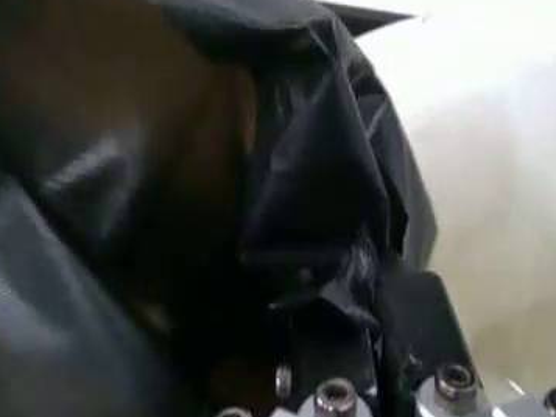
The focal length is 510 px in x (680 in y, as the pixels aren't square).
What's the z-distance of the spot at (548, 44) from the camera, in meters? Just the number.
0.228
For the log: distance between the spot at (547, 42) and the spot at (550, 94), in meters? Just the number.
0.019
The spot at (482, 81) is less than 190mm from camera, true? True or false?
False
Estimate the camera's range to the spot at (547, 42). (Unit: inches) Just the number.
9.0
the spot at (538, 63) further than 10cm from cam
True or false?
True
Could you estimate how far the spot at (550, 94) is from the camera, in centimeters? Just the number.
23.6
